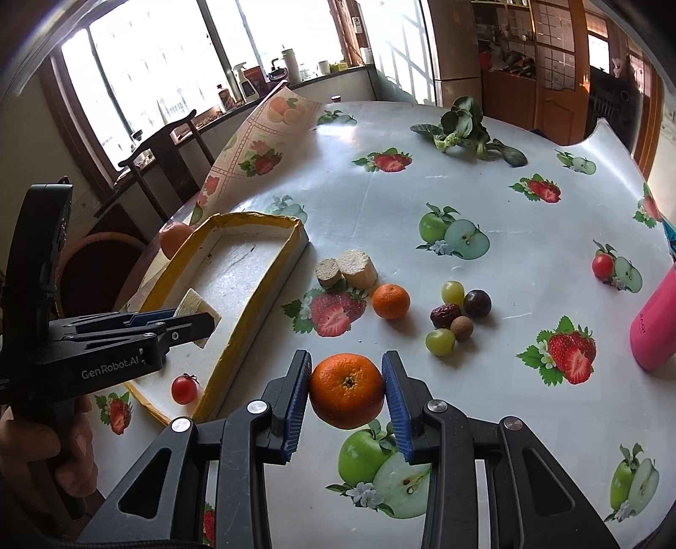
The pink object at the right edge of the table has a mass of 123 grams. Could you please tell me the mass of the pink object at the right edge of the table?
The pink object has a mass of 123 grams.

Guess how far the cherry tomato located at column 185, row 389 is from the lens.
Approx. 22.3 cm.

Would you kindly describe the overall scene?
This is an indoor room with a table covered by a shiny, fruit-patterned cloth, on which various pieces of produce and a shallow box are laid out. Two black grippers are in use, one in the foreground and a hand-held one on the left. Bright windows and some wooden furniture can be seen in the background.

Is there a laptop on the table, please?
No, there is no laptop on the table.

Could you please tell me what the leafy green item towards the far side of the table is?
It looks like a bunch of leafy green vegetables.

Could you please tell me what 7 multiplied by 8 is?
It is 56.

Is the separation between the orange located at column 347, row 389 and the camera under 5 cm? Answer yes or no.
No.

